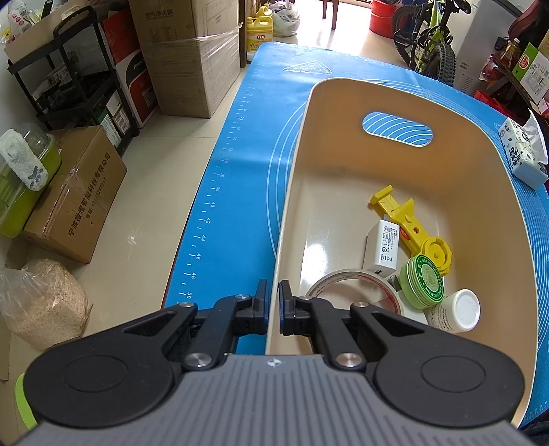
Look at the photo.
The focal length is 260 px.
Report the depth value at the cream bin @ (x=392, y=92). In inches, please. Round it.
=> 8
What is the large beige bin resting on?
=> A blue surface
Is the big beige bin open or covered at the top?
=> Open at the top
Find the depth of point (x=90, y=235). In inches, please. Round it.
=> 26
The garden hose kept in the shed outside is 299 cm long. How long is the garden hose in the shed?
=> The garden hose is 299 cm long.
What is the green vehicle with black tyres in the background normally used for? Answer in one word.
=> Riding
